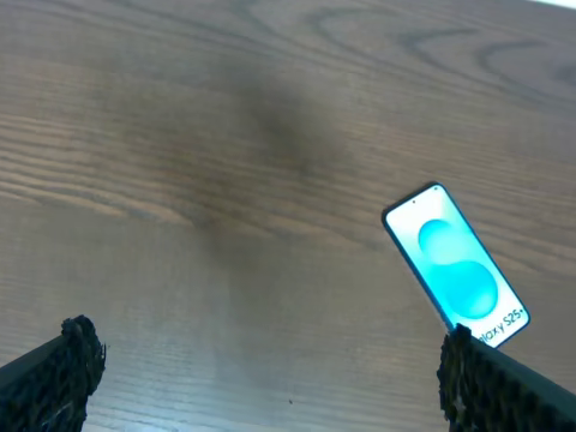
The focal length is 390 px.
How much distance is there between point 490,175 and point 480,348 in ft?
1.258

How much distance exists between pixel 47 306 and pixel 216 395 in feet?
0.523

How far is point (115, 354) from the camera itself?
1.030 feet

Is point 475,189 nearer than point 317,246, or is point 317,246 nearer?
point 317,246

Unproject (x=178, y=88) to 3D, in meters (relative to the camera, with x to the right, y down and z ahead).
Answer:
(-0.111, -0.129, 0.388)

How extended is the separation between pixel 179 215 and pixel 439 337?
0.266 metres

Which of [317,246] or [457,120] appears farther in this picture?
[457,120]

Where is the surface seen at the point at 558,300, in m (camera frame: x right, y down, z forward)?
(0.269, 0.084, 0.397)

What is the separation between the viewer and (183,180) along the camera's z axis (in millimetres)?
364

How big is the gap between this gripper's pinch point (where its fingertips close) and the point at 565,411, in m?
0.059

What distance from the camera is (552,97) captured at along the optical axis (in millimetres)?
466

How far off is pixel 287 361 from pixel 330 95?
0.270 meters

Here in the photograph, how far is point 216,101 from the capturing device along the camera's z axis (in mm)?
391

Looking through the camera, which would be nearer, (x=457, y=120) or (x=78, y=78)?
(x=78, y=78)

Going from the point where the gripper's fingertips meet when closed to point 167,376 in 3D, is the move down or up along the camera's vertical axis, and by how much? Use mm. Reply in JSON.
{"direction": "down", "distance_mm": 99}

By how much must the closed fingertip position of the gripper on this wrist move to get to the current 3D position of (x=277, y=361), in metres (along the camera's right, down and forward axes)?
(-0.004, 0.092, 0.241)

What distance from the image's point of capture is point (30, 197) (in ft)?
1.098

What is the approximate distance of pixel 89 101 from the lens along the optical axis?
36.9 centimetres

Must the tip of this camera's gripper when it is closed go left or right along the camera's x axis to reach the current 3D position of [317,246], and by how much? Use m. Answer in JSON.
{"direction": "right", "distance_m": 0.032}

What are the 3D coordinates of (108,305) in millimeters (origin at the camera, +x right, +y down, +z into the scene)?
(-153, 76, 323)

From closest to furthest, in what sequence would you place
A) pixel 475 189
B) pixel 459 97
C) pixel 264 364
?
1. pixel 264 364
2. pixel 475 189
3. pixel 459 97

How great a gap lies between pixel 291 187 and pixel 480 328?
0.721ft

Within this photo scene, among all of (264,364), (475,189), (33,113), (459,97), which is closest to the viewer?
(264,364)

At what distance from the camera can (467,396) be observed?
0.299 feet

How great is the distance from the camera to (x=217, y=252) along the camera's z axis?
35.2 centimetres

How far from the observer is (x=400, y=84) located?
0.435 m

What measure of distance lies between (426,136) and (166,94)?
275 mm
